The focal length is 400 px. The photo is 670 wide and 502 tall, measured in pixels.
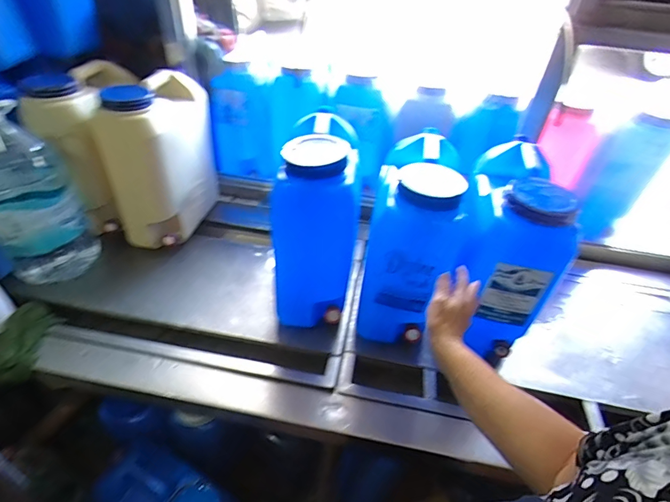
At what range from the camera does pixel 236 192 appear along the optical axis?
1.415 m

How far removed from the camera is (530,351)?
999 millimetres

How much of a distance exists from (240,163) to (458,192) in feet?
3.032

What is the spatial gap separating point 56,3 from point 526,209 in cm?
121.2

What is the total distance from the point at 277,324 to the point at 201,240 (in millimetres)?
436

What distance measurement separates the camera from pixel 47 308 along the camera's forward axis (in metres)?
0.996

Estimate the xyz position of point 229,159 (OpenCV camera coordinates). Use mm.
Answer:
(-370, -323, 1396)

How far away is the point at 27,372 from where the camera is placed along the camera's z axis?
2.779 ft

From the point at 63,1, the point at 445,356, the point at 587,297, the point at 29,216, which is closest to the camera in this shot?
the point at 445,356

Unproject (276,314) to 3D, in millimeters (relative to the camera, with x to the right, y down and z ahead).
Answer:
(-145, 156, 980)

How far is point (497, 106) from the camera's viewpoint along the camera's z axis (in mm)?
1178

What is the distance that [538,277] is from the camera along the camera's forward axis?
0.739m

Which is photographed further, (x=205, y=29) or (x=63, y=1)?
(x=205, y=29)

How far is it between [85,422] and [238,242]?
2.732ft

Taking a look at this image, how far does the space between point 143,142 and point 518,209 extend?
0.858 metres

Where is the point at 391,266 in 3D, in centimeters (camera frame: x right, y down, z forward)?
(11.1, 3.0, 77.9)

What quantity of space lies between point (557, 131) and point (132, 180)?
1.280 metres

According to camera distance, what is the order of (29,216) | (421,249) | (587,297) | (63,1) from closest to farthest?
(421,249)
(29,216)
(63,1)
(587,297)

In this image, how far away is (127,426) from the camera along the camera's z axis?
1070mm

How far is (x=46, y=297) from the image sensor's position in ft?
3.381

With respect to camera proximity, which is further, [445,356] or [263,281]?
[263,281]

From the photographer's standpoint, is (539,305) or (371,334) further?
(371,334)

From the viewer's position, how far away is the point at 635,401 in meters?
0.897
